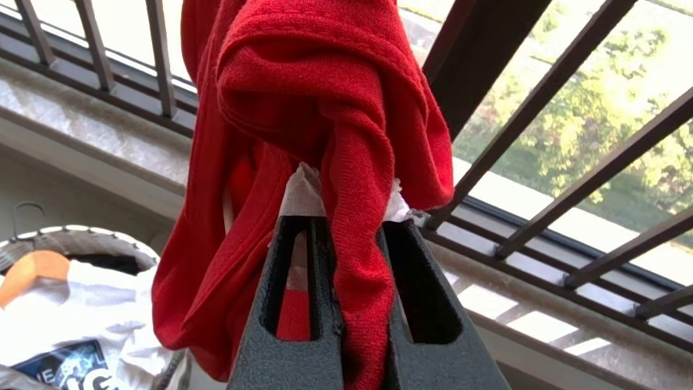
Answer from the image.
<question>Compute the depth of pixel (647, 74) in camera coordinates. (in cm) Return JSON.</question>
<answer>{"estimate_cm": 56.6}</answer>
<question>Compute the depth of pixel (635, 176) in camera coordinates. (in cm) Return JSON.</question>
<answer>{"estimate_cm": 67.8}</answer>
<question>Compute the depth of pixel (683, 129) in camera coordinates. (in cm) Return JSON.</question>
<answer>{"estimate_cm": 59.5}</answer>
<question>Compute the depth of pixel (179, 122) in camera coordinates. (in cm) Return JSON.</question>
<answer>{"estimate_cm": 87.5}</answer>
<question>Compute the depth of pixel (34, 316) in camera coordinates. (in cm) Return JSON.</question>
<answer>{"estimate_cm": 69.0}</answer>
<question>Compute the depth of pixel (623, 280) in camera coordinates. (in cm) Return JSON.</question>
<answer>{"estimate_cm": 86.6}</answer>
